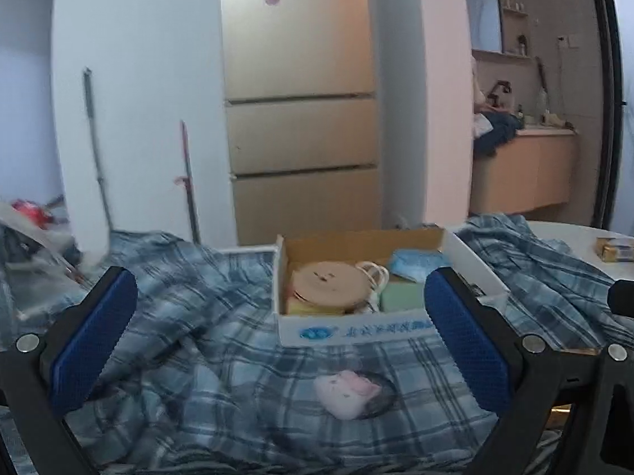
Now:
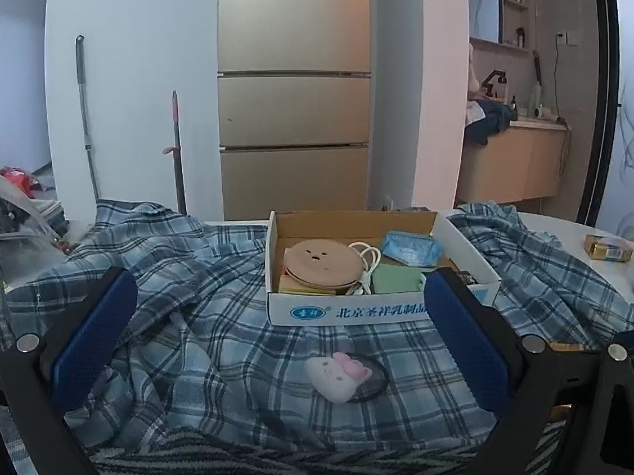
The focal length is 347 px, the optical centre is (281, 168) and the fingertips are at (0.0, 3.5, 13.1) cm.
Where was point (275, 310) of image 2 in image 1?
[284, 332]
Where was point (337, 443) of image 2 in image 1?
[345, 458]
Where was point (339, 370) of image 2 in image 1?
[346, 387]
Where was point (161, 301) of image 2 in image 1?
[172, 326]
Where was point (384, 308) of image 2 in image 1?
[392, 325]
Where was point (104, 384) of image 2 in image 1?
[116, 404]
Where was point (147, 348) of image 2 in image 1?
[158, 371]
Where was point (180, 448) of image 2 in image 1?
[188, 464]
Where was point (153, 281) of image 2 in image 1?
[164, 308]
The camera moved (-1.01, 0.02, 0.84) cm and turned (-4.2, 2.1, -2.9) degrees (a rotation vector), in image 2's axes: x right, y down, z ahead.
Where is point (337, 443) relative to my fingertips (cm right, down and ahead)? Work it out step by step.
Match in image 1: (345, 458)
Lens distortion: too large to triangulate
Depth ≈ 16.3 cm
Right of the camera ≈ 3.5 cm
Down from the camera ≈ 17.1 cm
From the fingertips = (right, down, depth) - fingertips = (3.5, 17.1, 16.3) - (0.0, 3.5, 13.1) = (3.5, 13.6, 3.2) cm
Between the fingers? no
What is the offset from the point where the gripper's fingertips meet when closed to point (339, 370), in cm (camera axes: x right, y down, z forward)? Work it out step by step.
Match in image 1: (346, 387)
Lens distortion: significant, but it mostly cancels in the depth
Corrected for the turn = (346, 387) rotated by (4.2, -2.1, 2.9) degrees = (321, 354)
Disparity in x = 321 - 339 = -18 px
Pixels from centre = 321 - 281 = 40 px
Depth = (focal length · move right - pixels from centre · move ahead) / disparity = (347 · (-1.01) - 40 · 0.84) / (-18) = (-350.47 - 33.6) / (-18) = -384.07 / (-18) = 21.3 cm
Right of the camera ≈ 4.1 cm
Down from the camera ≈ 14.3 cm
From the fingertips = (right, down, depth) - fingertips = (4.1, 14.3, 21.3) - (0.0, 3.5, 13.1) = (4.1, 10.8, 8.2) cm
Between the fingers? no
